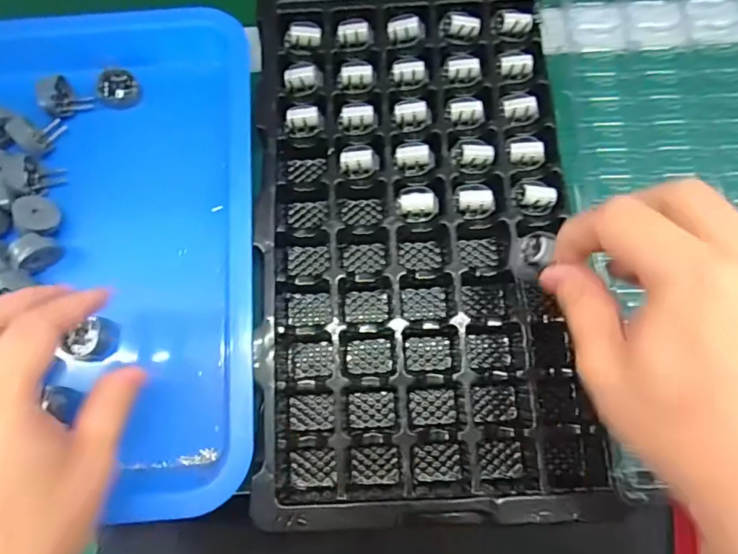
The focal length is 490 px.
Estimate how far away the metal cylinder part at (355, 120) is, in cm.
33.7
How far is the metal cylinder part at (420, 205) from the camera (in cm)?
32.8
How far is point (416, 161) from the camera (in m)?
0.324
